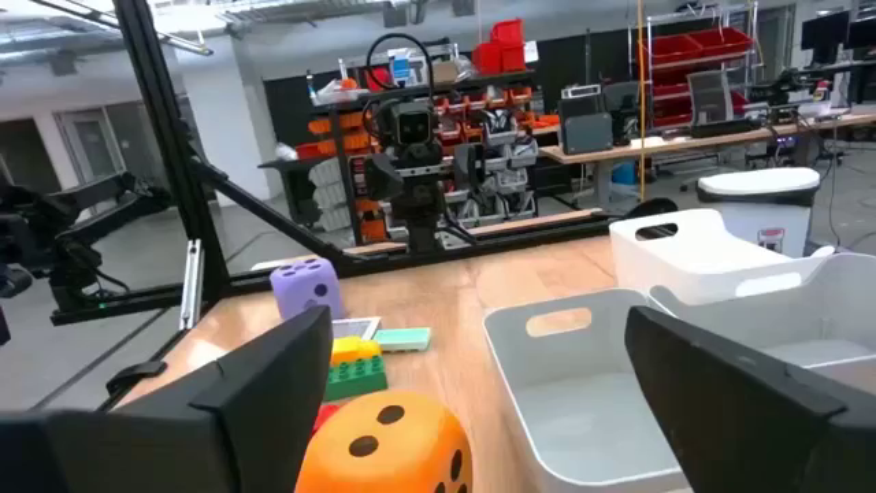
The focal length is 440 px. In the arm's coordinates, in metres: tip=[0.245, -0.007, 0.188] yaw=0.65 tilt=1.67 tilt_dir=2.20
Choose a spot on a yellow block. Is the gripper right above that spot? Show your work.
Yellow block: at (351, 349)
Where the gripper would land: below the image
Gap right in the image ≈ -0.126 m
Gap up in the image ≈ 0.309 m
Image right, in the arm's axes = (cos(yaw), sin(yaw)) = (cos(0.65), sin(0.65)) = (0.796, 0.605)
Image up, in the arm's axes = (-sin(yaw), cos(yaw)) = (-0.605, 0.796)
Move = gap right * image right + gap up * image up = -0.126 * (0.796, 0.605) + 0.309 * (-0.605, 0.796) = (-0.287, 0.170) m
New position = tip + move = (0.245, -0.007) + (-0.287, 0.170) = (-0.042, 0.163) m
Distance to move = sqrt((-0.287)^2 + 0.170^2) = 0.334 m
Lined up (within 0.02 m)? 0.334 >= 0.02, so no
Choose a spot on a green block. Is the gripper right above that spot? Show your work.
Green block: at (357, 378)
Where the gripper would land: below the image
Gap right in the image ≈ -0.115 m
Gap up in the image ≈ 0.276 m
Image right, in the arm's axes = (cos(yaw), sin(yaw)) = (cos(0.65), sin(0.65)) = (0.796, 0.605)
Image up, in the arm's axes = (-sin(yaw), cos(yaw)) = (-0.605, 0.796)
Move = gap right * image right + gap up * image up = -0.115 * (0.796, 0.605) + 0.276 * (-0.605, 0.796) = (-0.259, 0.150) m
New position = tip + move = (0.245, -0.007) + (-0.259, 0.150) = (-0.014, 0.143) m
Distance to move = sqrt((-0.259)^2 + 0.150^2) = 0.299 m
Lined up (within 0.02 m)? 0.299 >= 0.02, so no
